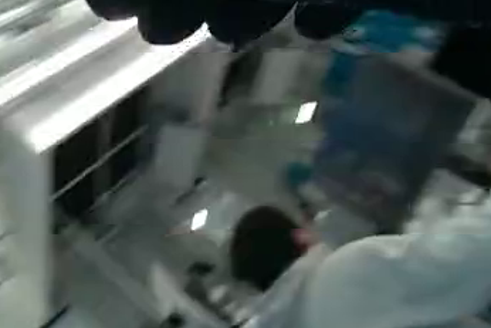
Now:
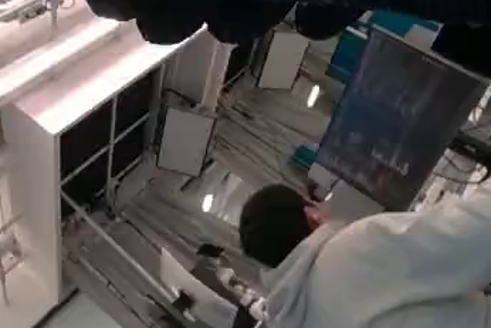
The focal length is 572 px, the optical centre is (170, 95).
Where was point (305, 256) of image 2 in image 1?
[296, 280]
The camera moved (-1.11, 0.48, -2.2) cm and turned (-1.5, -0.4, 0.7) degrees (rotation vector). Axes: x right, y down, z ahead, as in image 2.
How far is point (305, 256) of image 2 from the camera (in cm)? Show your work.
In image 1: (296, 280)
Lens distortion: small
Without the rotation = (296, 280) rotated by (1.5, 0.4, -0.7) degrees = (301, 262)
Shift in y = 262 - 256 = 6 px, too small to triangulate
Depth by eye ≈ 105.8 cm
